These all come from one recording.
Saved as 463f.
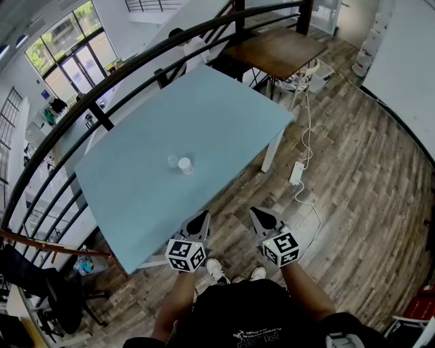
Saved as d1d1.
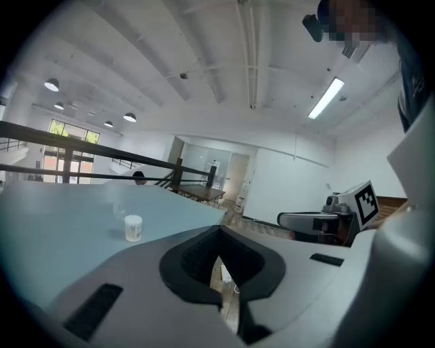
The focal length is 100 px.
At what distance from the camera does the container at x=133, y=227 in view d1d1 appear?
Roughly 25 centimeters.
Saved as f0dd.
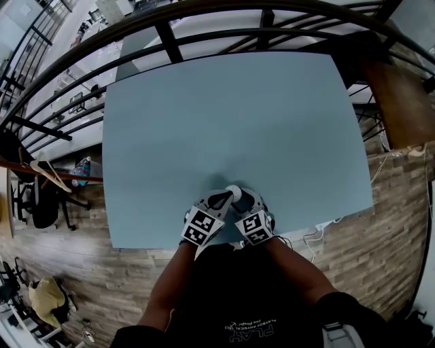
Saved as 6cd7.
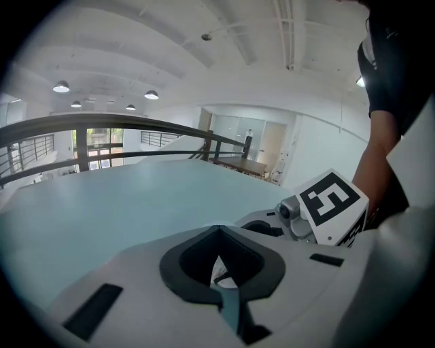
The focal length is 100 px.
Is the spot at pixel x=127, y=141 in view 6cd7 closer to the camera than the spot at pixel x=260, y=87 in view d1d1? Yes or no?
No.
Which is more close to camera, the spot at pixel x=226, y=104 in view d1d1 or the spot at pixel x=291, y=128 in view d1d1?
The spot at pixel x=291, y=128 in view d1d1.
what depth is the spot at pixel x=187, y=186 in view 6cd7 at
Roughly 42 centimeters.
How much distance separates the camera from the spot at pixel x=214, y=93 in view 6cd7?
Roughly 289 centimeters.
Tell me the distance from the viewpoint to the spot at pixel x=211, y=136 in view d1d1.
Roughly 326 centimeters.
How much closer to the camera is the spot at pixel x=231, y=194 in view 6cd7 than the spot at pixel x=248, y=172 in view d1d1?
388 centimeters.
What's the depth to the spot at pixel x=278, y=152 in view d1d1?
Roughly 281 centimeters.
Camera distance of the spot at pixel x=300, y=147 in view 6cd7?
Roughly 224 centimeters.
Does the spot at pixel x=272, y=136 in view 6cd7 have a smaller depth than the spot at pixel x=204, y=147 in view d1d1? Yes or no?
Yes.
